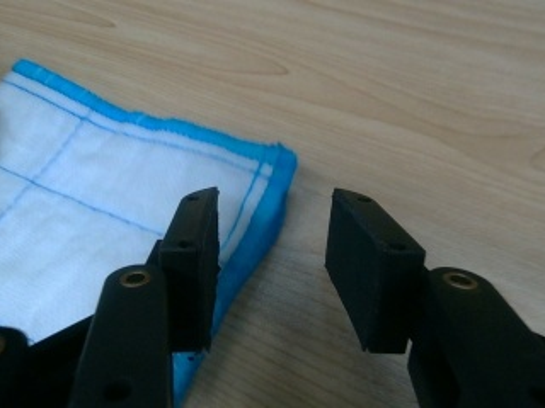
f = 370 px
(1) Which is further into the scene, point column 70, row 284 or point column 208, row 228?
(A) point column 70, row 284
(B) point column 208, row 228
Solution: (A) point column 70, row 284
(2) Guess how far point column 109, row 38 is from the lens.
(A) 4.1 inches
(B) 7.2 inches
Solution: (B) 7.2 inches
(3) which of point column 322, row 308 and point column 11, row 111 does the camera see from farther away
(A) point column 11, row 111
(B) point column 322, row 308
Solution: (A) point column 11, row 111
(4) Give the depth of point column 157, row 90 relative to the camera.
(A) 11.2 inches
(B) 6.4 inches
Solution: (B) 6.4 inches
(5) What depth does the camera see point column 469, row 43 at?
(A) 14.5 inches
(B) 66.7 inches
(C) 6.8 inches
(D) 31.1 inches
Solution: (C) 6.8 inches
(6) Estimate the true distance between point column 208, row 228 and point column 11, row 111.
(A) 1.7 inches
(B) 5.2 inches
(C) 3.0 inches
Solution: (B) 5.2 inches
